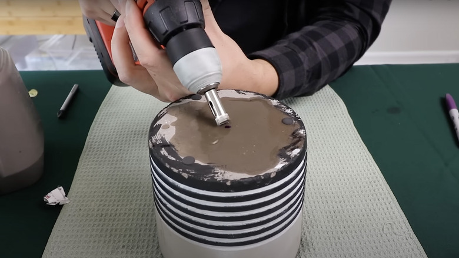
Input: Camera-to-black marker pen at pixel (67, 101) range? Round it. Don't use digits.
Output: Ninety-three centimetres
Input: Which lies at the greater depth: the spot at (351, 159) or the metal drill bit?
Output: The spot at (351, 159)
Input: In this image, which is closer: the spot at (181, 17) or the spot at (338, 136)?
Output: The spot at (181, 17)
Input: Depth to the spot at (215, 178), please. Round it. Don't use digits.
Output: Fifty-five centimetres
Input: Distance, the spot at (338, 136) to the spot at (215, 178)? Round it. Don't use digits.
Output: Thirty-seven centimetres
